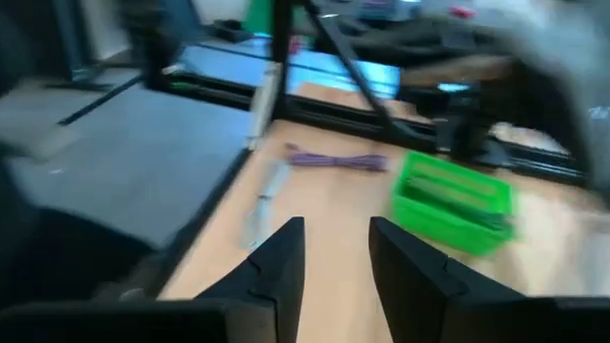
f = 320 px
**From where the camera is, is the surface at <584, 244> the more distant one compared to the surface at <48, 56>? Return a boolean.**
false

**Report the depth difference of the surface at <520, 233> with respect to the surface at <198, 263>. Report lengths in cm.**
8.6

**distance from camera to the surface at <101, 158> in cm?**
171.0

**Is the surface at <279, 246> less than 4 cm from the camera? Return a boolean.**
false

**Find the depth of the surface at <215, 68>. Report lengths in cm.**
275.9

